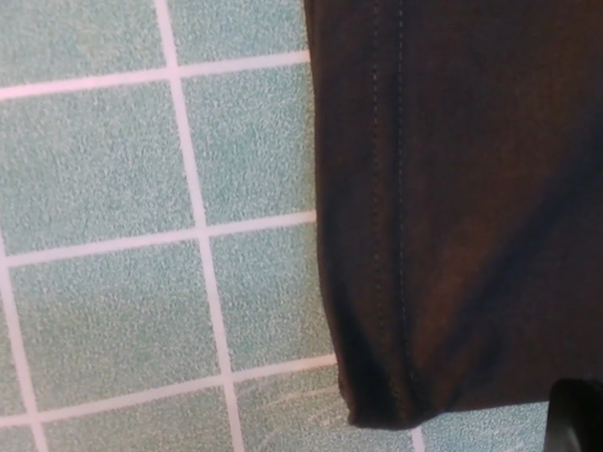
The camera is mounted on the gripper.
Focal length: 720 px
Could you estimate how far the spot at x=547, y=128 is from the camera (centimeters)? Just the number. 18.2
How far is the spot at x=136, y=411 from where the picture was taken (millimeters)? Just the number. 189
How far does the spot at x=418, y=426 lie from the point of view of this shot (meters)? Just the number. 0.196
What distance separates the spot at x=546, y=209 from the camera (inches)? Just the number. 7.3
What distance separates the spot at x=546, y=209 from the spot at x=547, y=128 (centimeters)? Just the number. 2.1
